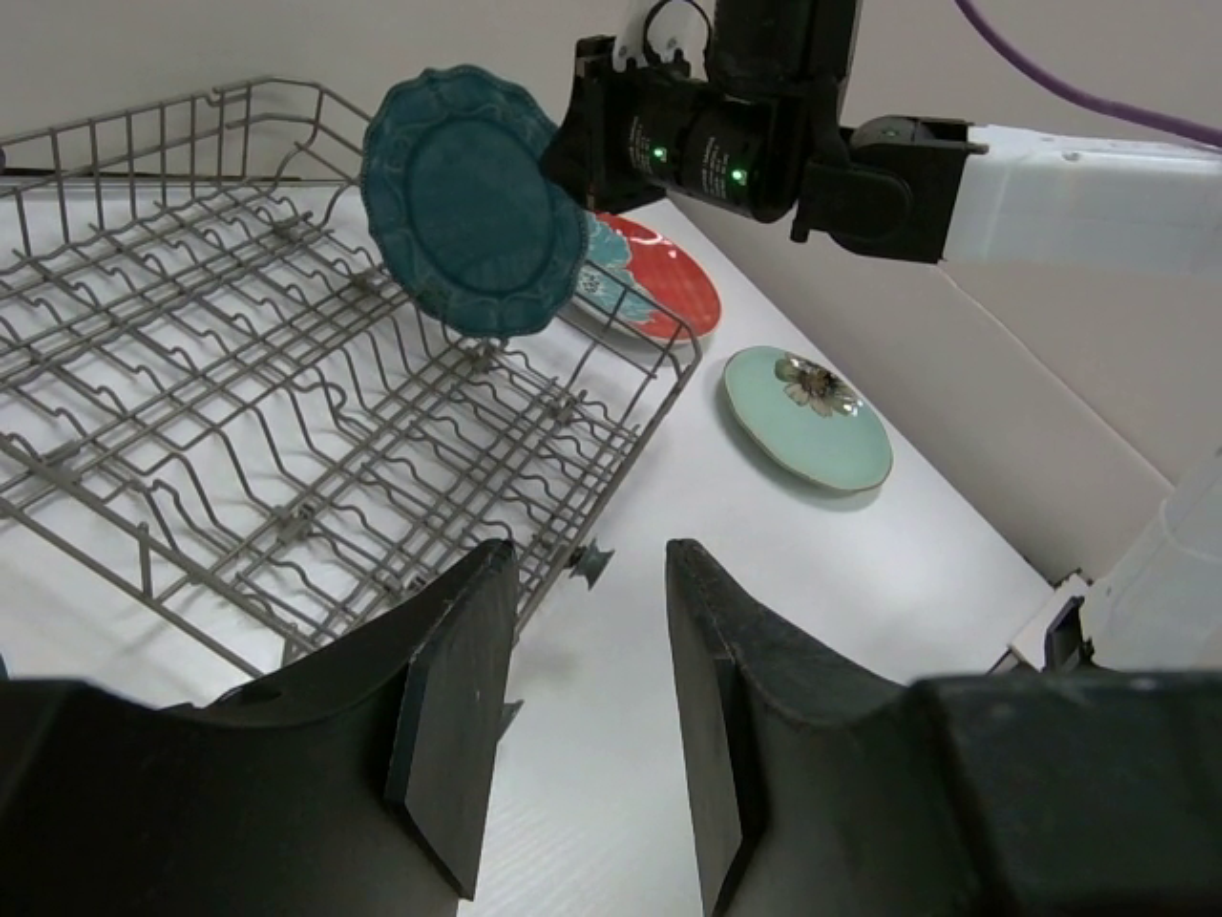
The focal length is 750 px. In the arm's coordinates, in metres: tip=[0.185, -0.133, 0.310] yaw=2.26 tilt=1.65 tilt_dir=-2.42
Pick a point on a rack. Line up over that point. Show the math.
Rack: at (243, 430)
Where the gripper would land: below the picture
Error right in the picture ≈ -0.140 m
Error up in the picture ≈ 0.276 m
Picture right, in the arm's axes = (cos(yaw), sin(yaw)) = (cos(2.26), sin(2.26)) = (-0.636, 0.772)
Picture up, in the arm's axes = (-sin(yaw), cos(yaw)) = (-0.772, -0.636)
Move = error right × picture right + error up × picture up = -0.140 × (-0.636, 0.772) + 0.276 × (-0.772, -0.636) = (-0.124, -0.284) m
Goal = tip + move = (0.185, -0.133) + (-0.124, -0.284) = (0.061, -0.417) m
Distance to move = √((-0.124)² + (-0.284)²) = 0.310 m
Lined up before moving (within 0.02 m)? 0.310 ≥ 0.02, so no
